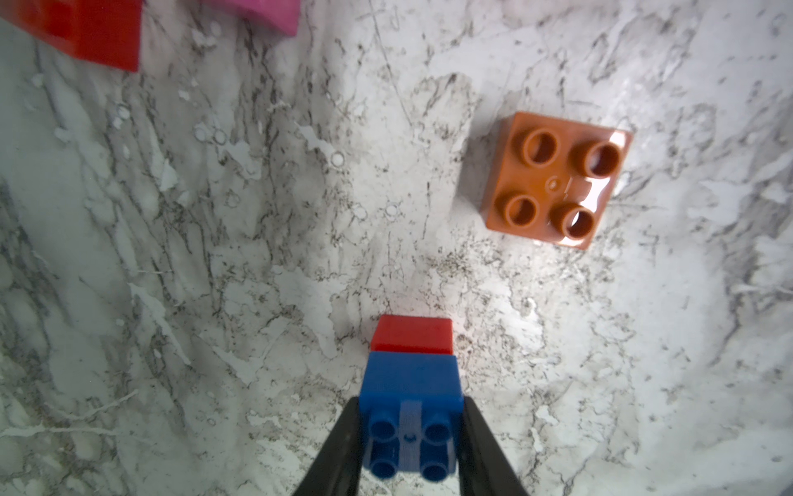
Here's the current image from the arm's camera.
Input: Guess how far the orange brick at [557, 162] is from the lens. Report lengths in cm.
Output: 7.5 cm
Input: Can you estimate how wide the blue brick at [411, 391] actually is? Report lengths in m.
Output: 0.030 m
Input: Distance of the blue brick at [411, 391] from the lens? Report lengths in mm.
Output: 83 mm
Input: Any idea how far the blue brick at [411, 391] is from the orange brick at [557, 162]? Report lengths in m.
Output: 0.073 m
